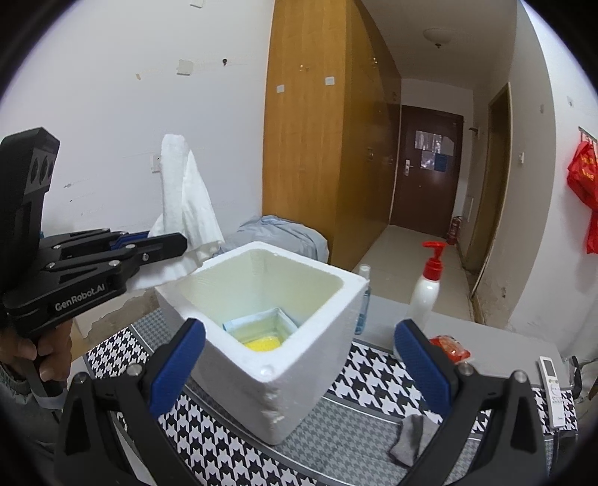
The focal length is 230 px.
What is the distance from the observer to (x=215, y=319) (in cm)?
29.0

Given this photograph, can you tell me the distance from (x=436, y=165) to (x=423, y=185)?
41.6 centimetres

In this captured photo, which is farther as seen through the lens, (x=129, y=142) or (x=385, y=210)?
(x=385, y=210)

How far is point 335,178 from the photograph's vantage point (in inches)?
52.29

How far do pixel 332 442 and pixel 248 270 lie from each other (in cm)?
26.0

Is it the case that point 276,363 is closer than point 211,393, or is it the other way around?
point 276,363

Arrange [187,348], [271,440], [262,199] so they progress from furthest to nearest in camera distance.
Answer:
[262,199], [271,440], [187,348]

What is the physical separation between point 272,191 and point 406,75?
3.117m

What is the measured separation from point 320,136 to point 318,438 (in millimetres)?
1420

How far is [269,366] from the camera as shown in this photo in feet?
0.464

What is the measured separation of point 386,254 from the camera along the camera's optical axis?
8.364 feet

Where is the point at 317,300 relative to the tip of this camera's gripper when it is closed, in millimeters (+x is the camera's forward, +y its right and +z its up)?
(156, 22, -21)

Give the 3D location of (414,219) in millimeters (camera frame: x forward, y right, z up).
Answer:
(3411, 1893, 571)

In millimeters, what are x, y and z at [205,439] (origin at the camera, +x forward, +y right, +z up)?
(194, -116, -226)

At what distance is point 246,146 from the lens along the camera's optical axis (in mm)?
1364

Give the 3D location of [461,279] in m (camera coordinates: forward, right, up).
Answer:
(2.050, 1.781, -0.277)

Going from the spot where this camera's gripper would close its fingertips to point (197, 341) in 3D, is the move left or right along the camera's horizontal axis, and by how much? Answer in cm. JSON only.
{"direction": "left", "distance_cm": 5.0}

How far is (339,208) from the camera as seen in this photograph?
143.5cm

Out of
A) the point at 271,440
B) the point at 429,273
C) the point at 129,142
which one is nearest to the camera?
the point at 271,440

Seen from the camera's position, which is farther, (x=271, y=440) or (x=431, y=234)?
(x=431, y=234)

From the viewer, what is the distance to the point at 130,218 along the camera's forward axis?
0.843 m

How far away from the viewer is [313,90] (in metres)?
1.160

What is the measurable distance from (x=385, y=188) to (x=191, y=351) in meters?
3.119

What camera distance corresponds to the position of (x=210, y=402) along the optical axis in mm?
247

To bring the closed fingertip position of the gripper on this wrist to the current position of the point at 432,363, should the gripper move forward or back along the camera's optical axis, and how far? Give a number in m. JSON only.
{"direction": "back", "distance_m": 0.060}

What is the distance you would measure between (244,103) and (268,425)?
156.6 centimetres

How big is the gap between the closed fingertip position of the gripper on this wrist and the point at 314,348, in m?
0.057
